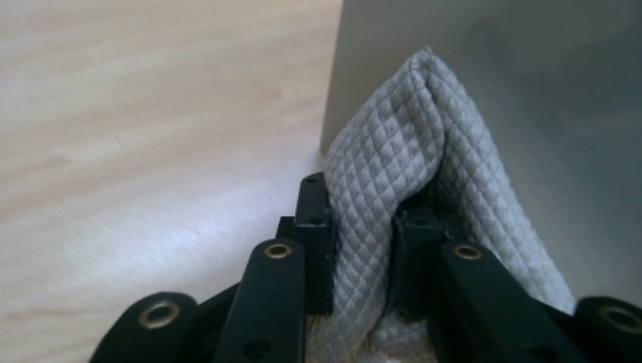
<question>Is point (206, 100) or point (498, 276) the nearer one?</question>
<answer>Point (498, 276)</answer>
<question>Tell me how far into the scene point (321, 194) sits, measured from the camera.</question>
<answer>About 9.2 centimetres</answer>
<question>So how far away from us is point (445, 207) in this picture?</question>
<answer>About 8.6 centimetres</answer>
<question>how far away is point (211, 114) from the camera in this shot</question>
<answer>About 15.6 centimetres</answer>
